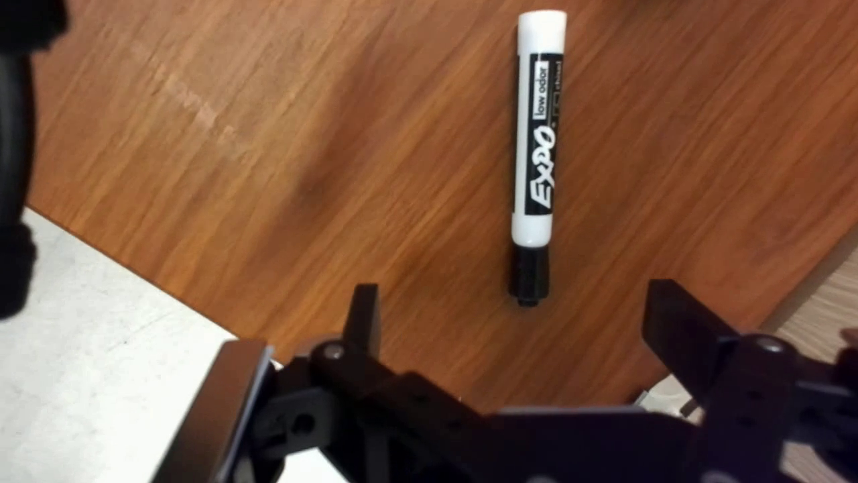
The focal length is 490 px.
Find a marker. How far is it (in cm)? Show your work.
Location: (535, 148)
Opposite edges: (515, 156), (556, 159)
Apparent size = sqrt((556 - 515)^2 + (159 - 156)^2) = 41 px
Real size: about 1.6 cm
Distance = focal length * real size / apparent size = 490 * 1.6 / 41 = 19.1 cm
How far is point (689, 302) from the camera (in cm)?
14.2
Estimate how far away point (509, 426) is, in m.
0.085
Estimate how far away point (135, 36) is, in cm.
19.1
